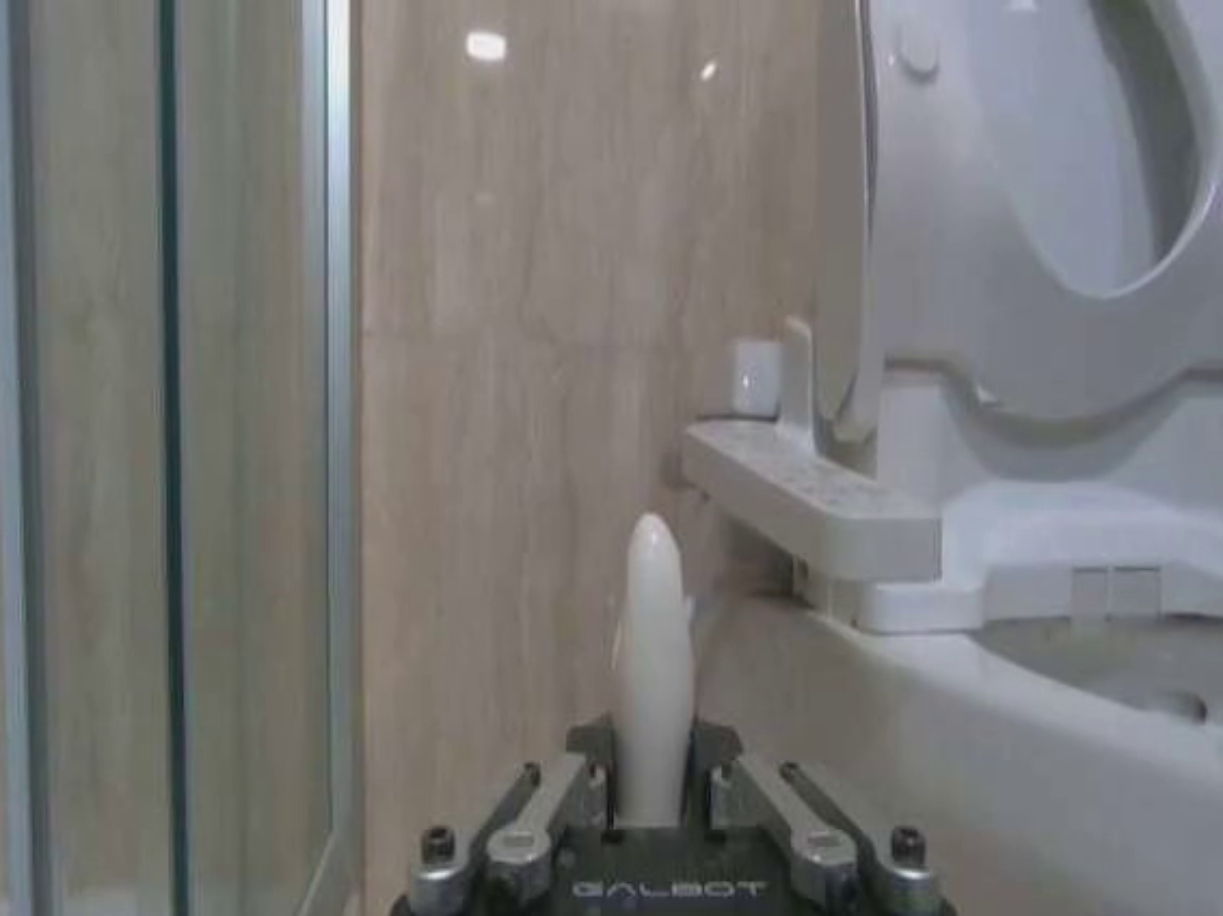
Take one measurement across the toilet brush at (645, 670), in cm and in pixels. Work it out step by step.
Physical span ≈ 2.1 cm
Edge pixels: (614, 670), (694, 670)
Span in the image = 694 - 614 = 80 px
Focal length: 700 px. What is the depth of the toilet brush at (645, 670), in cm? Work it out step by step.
Depth = focal length × physical span / span in the image = 700 × 2.1 / 80 = 18.4 cm
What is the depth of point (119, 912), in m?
0.356
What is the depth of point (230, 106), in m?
0.493
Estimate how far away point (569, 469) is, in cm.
82.1
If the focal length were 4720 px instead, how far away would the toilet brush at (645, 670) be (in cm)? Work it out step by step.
Depth = focal length × physical span / span in the image = 4720 × 2.1 / 80 = 123.9 cm
